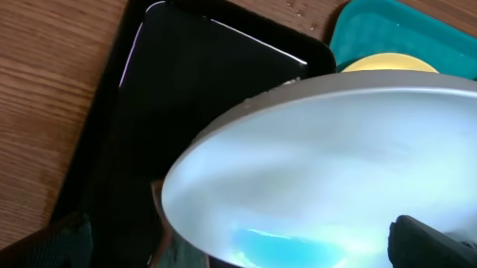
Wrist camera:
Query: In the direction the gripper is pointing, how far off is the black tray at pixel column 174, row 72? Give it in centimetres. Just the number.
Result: 20.3
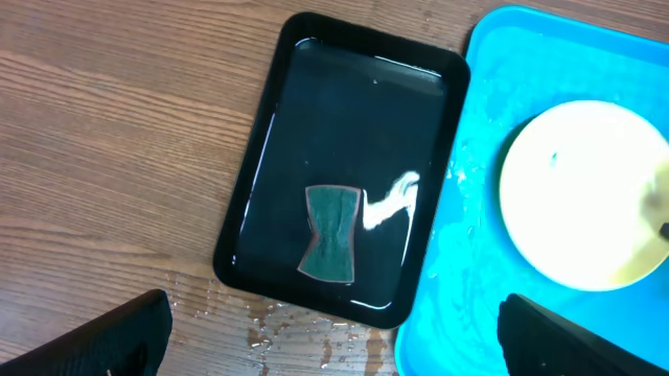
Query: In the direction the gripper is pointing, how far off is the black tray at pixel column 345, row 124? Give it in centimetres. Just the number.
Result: 27.5
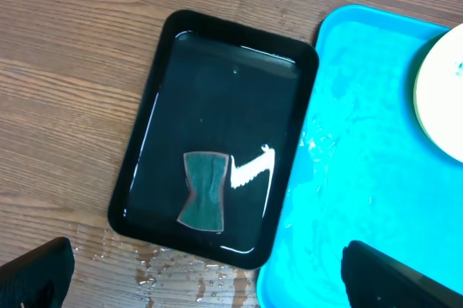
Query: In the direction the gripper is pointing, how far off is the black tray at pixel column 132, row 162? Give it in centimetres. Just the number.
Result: 22.4
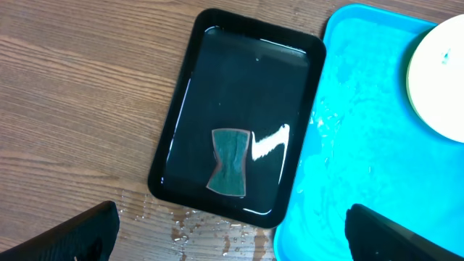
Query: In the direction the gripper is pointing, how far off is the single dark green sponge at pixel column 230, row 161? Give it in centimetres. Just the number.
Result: 19.9
